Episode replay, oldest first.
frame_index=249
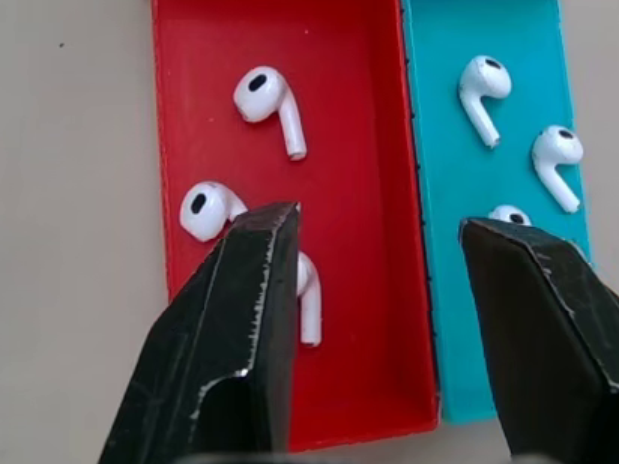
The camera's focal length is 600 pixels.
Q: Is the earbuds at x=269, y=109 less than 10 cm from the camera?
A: no
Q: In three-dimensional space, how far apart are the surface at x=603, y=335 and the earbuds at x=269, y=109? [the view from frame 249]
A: The Euclidean distance from the surface at x=603, y=335 to the earbuds at x=269, y=109 measures 14.9 cm.
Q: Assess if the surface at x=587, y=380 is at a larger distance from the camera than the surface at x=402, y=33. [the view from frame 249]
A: no
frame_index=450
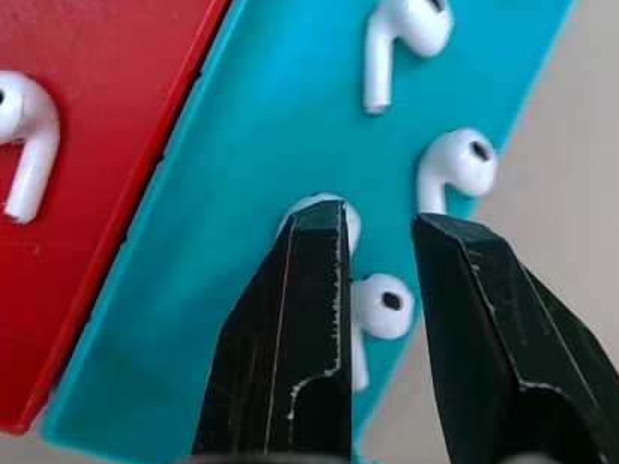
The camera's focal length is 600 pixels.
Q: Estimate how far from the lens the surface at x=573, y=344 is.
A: The surface at x=573, y=344 lies at roughly 6.6 cm from the camera.
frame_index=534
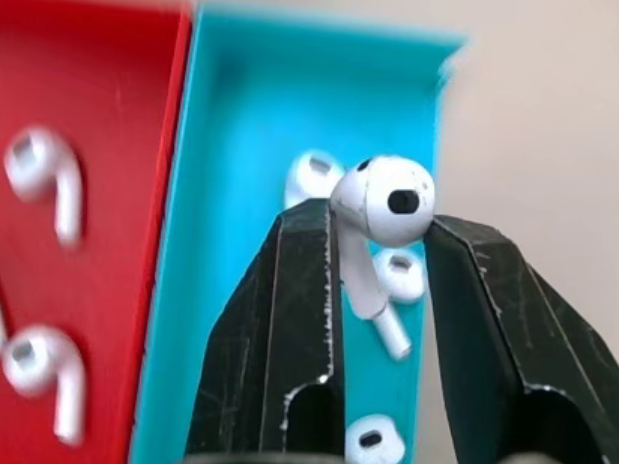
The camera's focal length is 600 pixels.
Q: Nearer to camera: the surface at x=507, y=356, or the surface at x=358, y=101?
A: Comparing the surface at x=507, y=356 with the surface at x=358, y=101, the nearer to the camera is the surface at x=507, y=356.
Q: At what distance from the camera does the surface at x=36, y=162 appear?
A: The estimated depth of the surface at x=36, y=162 from the camera is 17.1 cm.
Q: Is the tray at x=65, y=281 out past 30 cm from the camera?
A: no
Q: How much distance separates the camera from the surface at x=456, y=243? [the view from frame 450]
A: The range from the camera to the surface at x=456, y=243 is 8.0 cm.
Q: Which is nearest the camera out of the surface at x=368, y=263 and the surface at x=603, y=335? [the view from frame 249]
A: The nearer to the camera, of the surface at x=368, y=263 and the surface at x=603, y=335, is the surface at x=603, y=335.
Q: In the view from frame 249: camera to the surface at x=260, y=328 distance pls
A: The distance from the camera to the surface at x=260, y=328 comes out to 6.6 cm.
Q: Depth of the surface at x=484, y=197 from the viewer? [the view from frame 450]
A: The image puts the surface at x=484, y=197 at a depth of 15.0 cm.
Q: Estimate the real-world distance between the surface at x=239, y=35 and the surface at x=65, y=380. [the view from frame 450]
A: The straight-line distance between the surface at x=239, y=35 and the surface at x=65, y=380 is 8.0 cm.
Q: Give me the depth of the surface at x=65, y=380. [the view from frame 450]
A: The surface at x=65, y=380 sits 10.9 cm from the camera.
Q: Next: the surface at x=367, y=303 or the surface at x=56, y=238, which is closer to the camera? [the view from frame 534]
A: Depth-wise, of the surface at x=367, y=303 and the surface at x=56, y=238, the nearer is the surface at x=367, y=303.
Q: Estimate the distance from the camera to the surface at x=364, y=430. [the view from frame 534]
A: Seen from the camera, the surface at x=364, y=430 lies at a depth of 16.0 cm.
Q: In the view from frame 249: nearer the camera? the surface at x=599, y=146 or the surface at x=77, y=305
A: Looking at the surface at x=599, y=146 and the surface at x=77, y=305, the camera sits closer to the surface at x=77, y=305.
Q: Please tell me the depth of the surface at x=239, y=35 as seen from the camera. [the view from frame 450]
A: The distance from the camera to the surface at x=239, y=35 comes out to 13.3 cm.
